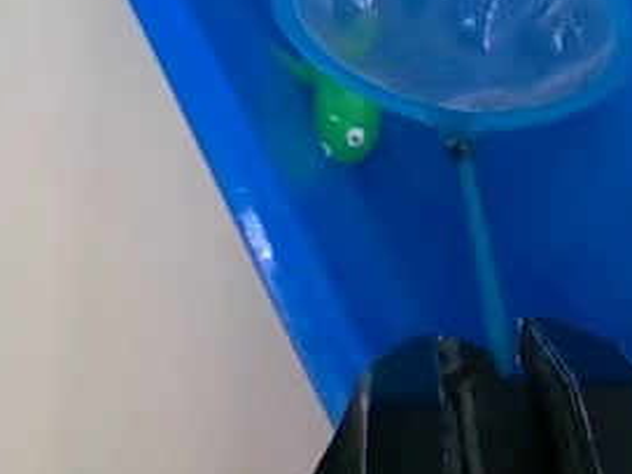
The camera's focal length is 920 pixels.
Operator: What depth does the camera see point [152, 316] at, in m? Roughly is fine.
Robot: 0.26 meters.
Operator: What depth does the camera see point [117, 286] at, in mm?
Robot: 271 millimeters.
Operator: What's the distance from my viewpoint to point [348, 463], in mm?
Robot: 68 millimeters.
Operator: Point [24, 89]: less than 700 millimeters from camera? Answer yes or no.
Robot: Yes.
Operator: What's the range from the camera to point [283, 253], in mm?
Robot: 152 millimeters.
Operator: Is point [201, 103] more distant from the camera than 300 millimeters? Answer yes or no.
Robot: No.
